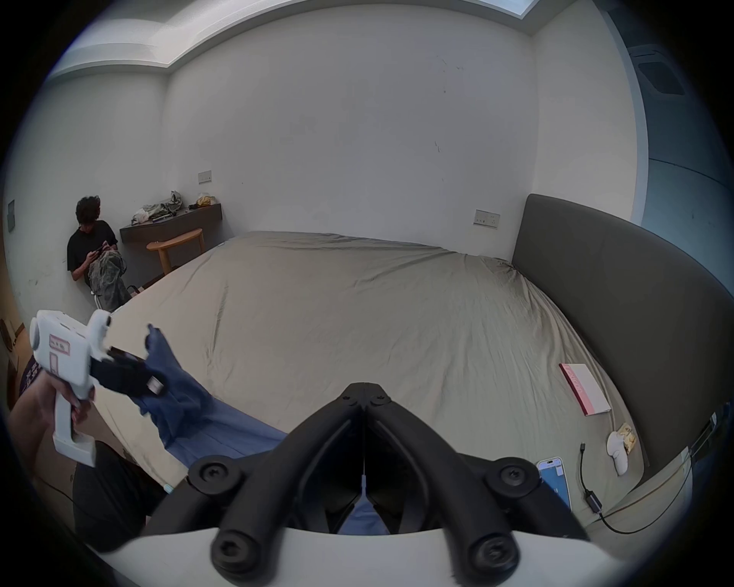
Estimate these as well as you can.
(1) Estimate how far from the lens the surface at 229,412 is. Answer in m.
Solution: 0.33 metres
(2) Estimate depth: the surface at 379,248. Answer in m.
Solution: 1.25 metres
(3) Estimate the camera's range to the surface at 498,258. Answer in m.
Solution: 1.33 metres
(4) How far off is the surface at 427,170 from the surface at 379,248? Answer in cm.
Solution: 58 centimetres
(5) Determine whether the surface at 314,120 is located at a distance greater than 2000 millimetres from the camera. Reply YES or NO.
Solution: NO
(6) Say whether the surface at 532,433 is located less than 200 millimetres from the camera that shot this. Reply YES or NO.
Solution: NO
